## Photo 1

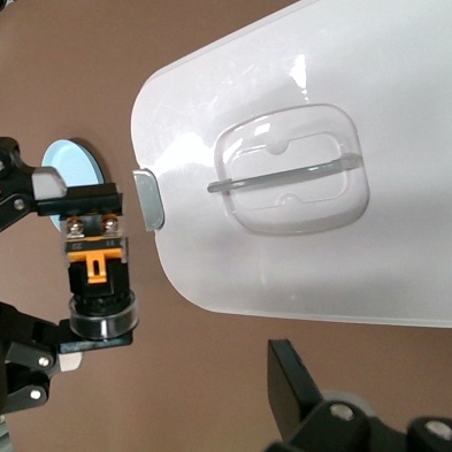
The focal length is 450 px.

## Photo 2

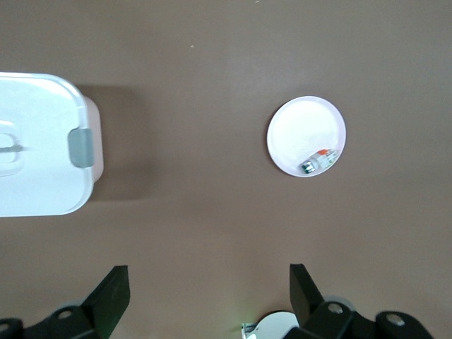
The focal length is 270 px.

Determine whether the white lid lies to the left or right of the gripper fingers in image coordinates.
left

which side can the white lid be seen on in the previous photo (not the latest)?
right

